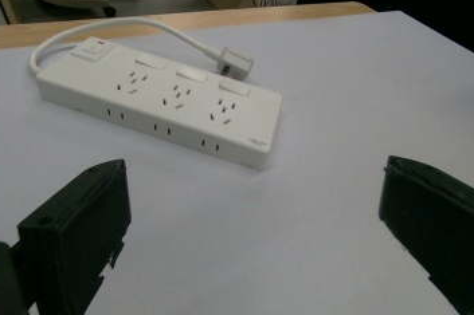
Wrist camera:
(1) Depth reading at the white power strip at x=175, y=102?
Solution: 25.8 cm from the camera.
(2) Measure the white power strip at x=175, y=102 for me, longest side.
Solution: That's around 21.2 cm.
